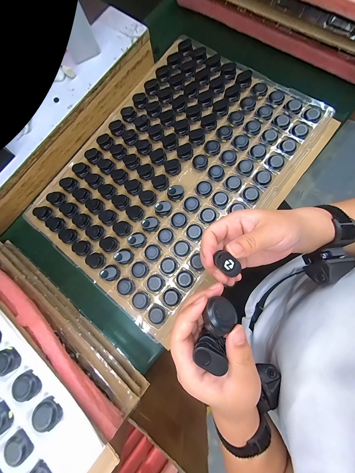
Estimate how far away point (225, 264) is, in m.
0.156
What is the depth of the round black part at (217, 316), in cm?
14.8
